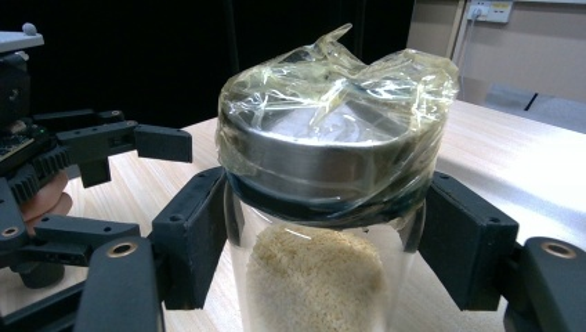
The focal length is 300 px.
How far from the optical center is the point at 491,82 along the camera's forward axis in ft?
4.83

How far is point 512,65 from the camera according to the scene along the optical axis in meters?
1.38

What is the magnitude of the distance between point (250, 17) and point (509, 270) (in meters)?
1.15

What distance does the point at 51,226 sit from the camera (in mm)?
126

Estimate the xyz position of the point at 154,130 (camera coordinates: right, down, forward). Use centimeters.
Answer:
(-9.8, -2.5, 21.3)

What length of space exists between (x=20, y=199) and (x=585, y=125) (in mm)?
2497

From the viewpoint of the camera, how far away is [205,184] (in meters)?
0.09

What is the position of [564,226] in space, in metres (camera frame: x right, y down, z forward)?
(0.235, 0.052, 0.258)

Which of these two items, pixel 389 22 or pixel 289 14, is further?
pixel 389 22

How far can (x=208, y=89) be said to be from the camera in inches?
49.07

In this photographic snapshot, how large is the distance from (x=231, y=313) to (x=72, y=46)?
109.8 centimetres

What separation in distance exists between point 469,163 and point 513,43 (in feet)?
4.57

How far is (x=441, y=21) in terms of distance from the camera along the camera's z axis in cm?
153.9

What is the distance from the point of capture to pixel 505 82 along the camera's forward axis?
142.7 cm

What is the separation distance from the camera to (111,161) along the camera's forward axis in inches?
14.04

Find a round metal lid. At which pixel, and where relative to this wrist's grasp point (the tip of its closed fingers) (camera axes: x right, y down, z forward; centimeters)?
(325, 155), offset (-0.3, -0.8, -6.3)

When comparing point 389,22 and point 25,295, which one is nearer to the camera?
point 25,295

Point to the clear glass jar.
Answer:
[325, 270]

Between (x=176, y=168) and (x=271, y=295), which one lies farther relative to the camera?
(x=176, y=168)
